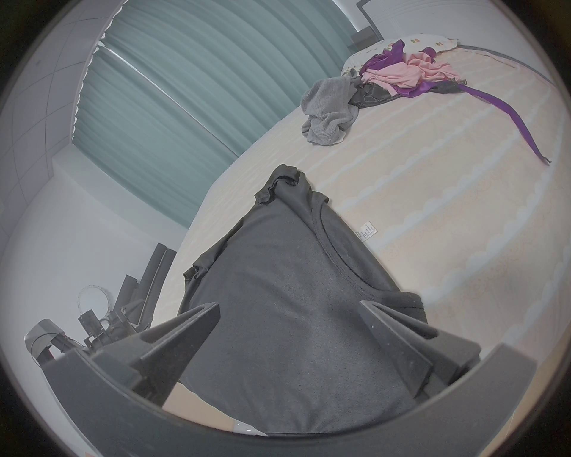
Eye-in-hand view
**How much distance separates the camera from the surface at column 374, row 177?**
About 203 mm from the camera.

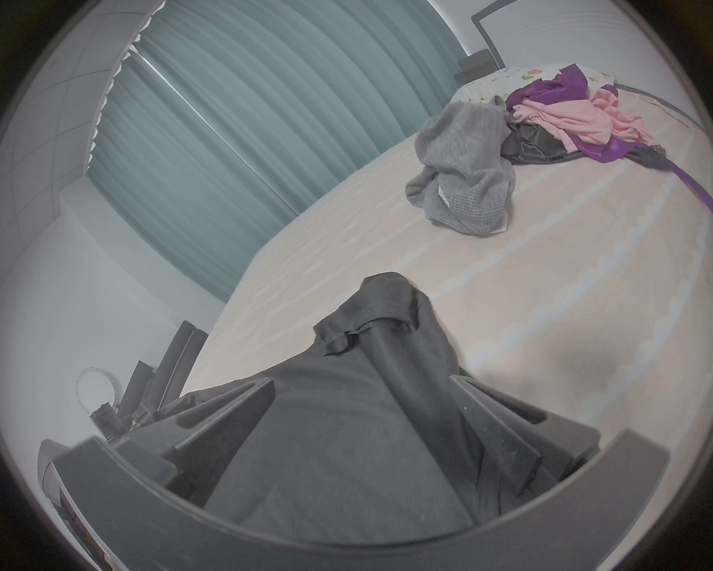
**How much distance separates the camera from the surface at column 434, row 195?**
About 240 mm from the camera.

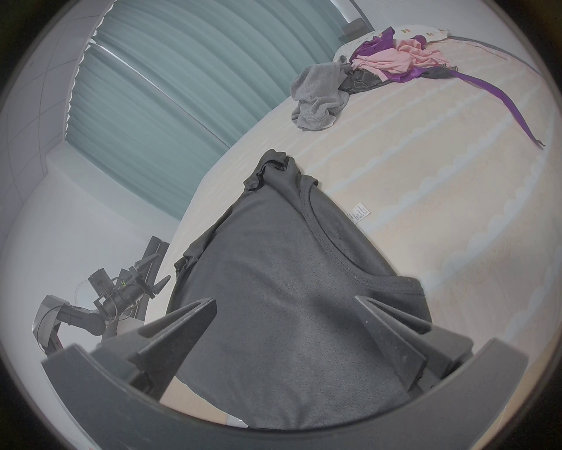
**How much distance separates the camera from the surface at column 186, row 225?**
About 755 mm from the camera.

